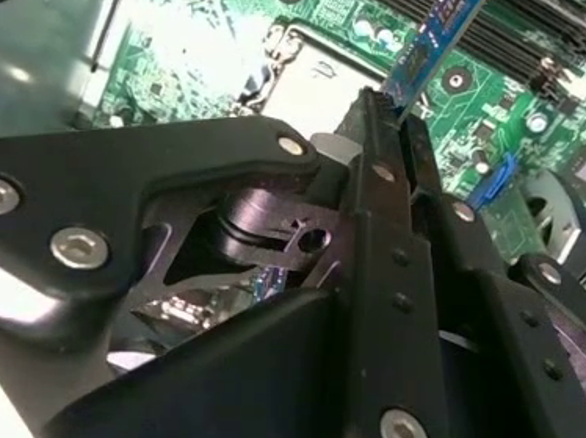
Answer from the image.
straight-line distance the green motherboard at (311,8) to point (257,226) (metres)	0.145
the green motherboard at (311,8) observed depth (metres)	0.235
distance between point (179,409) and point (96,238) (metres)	0.023
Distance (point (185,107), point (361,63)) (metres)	0.077
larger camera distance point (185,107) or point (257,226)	point (185,107)
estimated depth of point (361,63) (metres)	0.239
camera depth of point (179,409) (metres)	0.067
